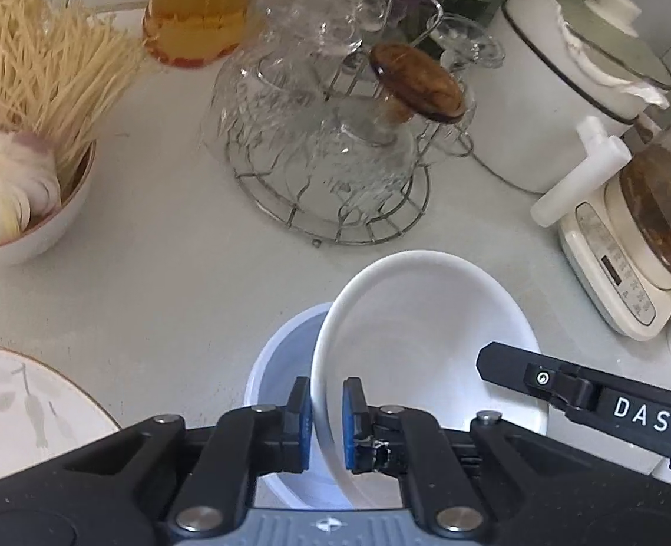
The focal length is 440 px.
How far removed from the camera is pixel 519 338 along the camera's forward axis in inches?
7.23

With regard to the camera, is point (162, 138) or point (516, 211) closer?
point (162, 138)

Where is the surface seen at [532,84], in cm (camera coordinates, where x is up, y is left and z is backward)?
(15.9, -16.5, -32.2)

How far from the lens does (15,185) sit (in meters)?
0.156

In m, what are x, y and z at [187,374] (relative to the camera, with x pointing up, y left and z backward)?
(-0.057, 0.083, -0.236)

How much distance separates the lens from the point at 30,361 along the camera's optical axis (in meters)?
0.158

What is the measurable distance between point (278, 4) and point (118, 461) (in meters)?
0.222

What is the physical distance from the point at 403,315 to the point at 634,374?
0.334 meters

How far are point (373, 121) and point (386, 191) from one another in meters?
0.051

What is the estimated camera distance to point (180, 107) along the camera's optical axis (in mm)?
321

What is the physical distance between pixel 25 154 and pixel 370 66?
0.549ft

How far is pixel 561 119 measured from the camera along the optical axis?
32.5 centimetres

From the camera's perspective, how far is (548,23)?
0.929 ft

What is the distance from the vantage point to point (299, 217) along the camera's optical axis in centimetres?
30.7

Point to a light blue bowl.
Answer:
[279, 363]

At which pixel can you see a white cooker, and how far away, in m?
(574,69), 0.289 m

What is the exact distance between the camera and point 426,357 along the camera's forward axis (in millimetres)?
195

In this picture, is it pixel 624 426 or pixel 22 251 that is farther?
pixel 22 251

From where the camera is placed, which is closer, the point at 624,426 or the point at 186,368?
the point at 624,426
